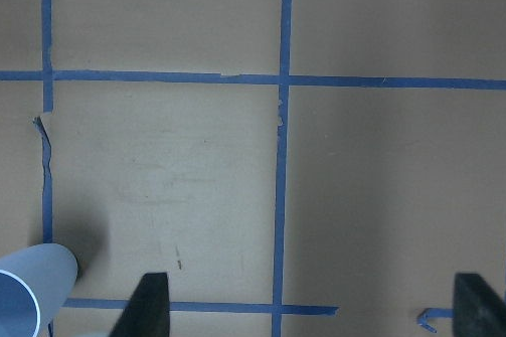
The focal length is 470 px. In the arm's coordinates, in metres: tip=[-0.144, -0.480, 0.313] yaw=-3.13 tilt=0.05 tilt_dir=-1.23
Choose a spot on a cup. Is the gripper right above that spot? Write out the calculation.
Cup: pixel (1, 306)
Spot straight below the gripper: (289, 155)
Offset right in the image: about -0.274 m
Offset up in the image: about -0.133 m
Image right, in the arm's axes = (cos(yaw), sin(yaw)) = (cos(-3.13), sin(-3.13)) = (-1.000, -0.012)
Image up, in the arm's axes = (-sin(yaw), cos(yaw)) = (0.012, -1.000)
Move = offset right * image right + offset up * image up = -0.274 * (-1.000, -0.012) + (-0.133) * (0.012, -1.000) = (0.272, 0.136) m
New position = tip + move = (-0.144, -0.480) + (0.272, 0.136) = (0.128, -0.344) m
Length of the move = sqrt(0.272^2 + 0.136^2) = 0.304 m
Lined up (within 0.02 m)? 0.304 >= 0.02, so no
